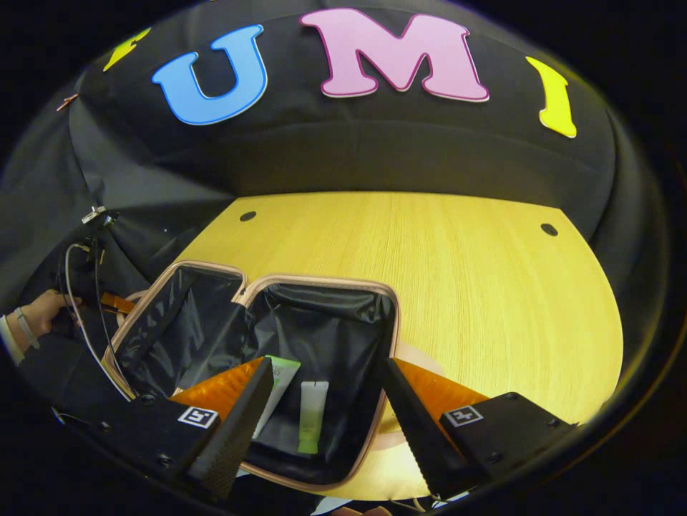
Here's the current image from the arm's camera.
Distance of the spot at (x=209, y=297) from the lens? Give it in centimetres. Close to 30.3 centimetres.
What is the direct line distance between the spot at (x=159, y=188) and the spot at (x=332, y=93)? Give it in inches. It's about 24.7 inches.
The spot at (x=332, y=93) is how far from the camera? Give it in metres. Maybe 0.372 metres.
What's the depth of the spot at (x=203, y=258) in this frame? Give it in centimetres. Depth: 48.5 centimetres.
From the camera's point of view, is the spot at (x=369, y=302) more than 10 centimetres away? Yes
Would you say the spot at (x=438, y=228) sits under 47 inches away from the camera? Yes
